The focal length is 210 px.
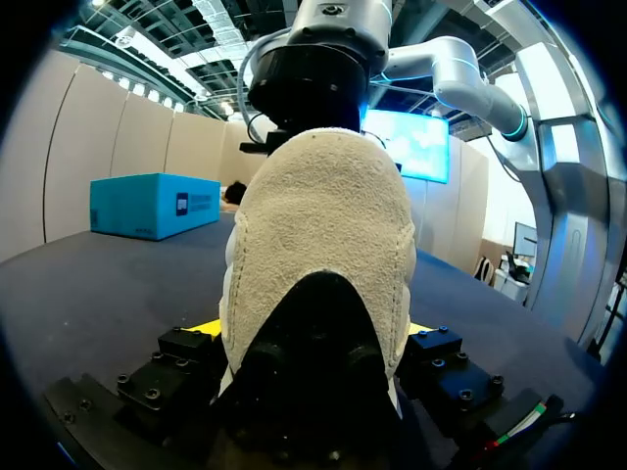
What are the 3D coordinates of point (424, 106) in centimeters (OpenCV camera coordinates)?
(235.7, -278.9, 318.6)

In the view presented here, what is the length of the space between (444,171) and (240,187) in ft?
5.996

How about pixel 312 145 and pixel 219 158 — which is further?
pixel 219 158

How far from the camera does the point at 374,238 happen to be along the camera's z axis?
0.200ft

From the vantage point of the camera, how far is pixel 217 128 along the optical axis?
2.282 meters

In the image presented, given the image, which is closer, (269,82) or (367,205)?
(367,205)

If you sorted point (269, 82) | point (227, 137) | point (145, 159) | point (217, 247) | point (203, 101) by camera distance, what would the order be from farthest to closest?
point (203, 101) > point (227, 137) > point (145, 159) > point (217, 247) > point (269, 82)

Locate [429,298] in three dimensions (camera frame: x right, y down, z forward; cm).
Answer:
(15.1, 7.5, 22.8)

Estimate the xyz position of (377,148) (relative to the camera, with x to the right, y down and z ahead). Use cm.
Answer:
(2.3, -3.2, 6.5)

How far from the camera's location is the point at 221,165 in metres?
2.446

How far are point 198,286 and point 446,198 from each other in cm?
252.8

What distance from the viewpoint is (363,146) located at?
6.3 cm

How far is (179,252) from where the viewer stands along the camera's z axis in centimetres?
30.3

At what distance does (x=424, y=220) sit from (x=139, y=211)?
7.767ft

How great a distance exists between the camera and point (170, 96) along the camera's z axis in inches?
128.81

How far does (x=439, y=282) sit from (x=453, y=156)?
2.434m

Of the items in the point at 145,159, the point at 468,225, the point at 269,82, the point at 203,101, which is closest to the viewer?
the point at 269,82

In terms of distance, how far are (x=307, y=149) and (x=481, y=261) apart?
3.067m

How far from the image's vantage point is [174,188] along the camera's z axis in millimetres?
385

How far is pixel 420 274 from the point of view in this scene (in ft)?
1.046

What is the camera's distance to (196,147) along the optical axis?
2.113m

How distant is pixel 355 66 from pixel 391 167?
85 millimetres

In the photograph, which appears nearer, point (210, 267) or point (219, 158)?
point (210, 267)
